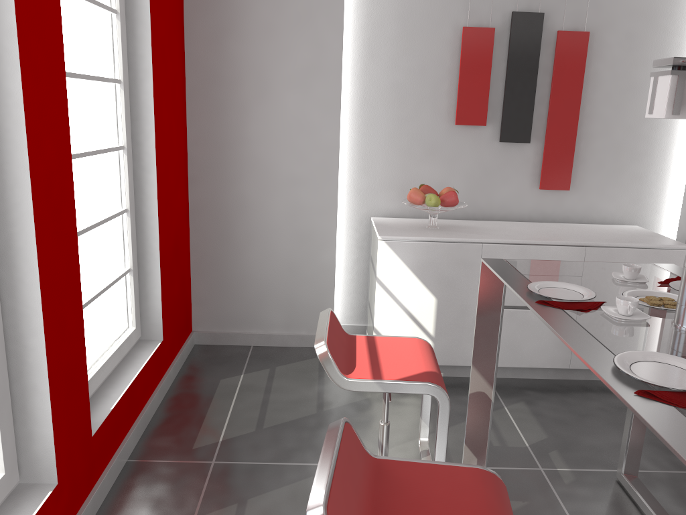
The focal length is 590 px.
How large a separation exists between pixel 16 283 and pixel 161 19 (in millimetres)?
1786

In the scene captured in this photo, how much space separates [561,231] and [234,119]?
215 cm

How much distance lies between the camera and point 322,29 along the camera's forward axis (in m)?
3.56

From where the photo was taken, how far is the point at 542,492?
8.40 feet

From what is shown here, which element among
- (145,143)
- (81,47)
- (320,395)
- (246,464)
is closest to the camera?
(81,47)

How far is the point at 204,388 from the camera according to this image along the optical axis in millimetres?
3387

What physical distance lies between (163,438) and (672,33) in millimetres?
3878

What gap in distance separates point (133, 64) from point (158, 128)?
1.07 ft

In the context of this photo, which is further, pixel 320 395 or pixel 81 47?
pixel 320 395

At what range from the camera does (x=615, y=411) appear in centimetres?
330

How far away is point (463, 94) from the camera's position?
381 cm

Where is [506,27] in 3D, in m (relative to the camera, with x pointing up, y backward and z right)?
(1.46, -3.78, 1.04)

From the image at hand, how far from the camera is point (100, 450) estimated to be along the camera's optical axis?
94.7 inches

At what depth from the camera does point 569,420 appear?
10.4 feet

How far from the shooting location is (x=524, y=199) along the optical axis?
404 centimetres

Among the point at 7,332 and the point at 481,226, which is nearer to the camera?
the point at 7,332

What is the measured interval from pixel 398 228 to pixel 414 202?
18 cm

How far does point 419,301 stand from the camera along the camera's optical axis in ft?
11.4

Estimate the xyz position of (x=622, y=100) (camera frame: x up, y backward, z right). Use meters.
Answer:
(1.03, -3.90, 1.83)

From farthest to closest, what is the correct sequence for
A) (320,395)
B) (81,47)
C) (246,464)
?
1. (320,395)
2. (246,464)
3. (81,47)

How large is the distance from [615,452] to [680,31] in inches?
106

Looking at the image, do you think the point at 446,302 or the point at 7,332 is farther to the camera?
the point at 446,302

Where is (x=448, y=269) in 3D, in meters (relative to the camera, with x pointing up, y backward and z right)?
(-0.07, -3.44, 0.61)
